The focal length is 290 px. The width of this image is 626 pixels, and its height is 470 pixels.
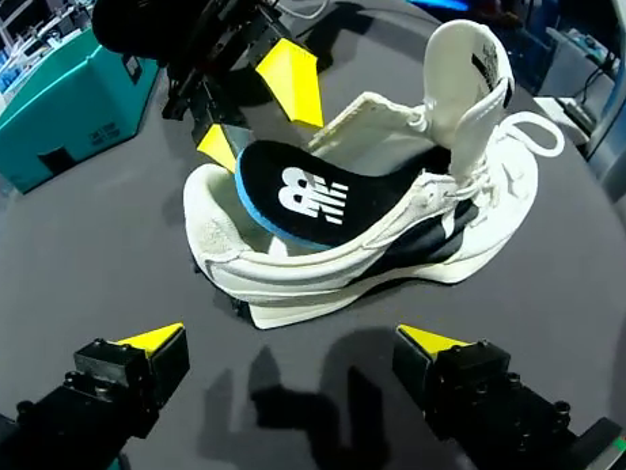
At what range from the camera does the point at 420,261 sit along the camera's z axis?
178mm

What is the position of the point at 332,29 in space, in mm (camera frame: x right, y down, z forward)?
(39, -387, 441)

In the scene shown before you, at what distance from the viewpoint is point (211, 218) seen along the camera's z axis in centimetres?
12.1

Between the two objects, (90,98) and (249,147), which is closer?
(249,147)

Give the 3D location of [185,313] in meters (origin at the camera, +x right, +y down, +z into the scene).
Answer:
(-0.106, 0.066, 0.217)

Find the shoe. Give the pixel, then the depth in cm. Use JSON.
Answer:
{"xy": [421, 215], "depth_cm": 13.3}

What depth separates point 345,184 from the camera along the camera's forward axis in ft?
0.57

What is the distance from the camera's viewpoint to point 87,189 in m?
0.30

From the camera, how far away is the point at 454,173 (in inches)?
5.25

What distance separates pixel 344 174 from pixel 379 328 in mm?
113

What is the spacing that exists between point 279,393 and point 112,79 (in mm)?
407

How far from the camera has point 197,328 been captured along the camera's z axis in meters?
0.21

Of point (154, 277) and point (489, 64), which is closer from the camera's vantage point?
point (489, 64)

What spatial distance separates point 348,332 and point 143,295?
18.3 centimetres

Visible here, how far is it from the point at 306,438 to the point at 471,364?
156mm

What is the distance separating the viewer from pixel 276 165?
5.84 inches

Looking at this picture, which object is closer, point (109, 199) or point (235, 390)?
point (235, 390)

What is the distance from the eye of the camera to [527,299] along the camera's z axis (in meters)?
0.19
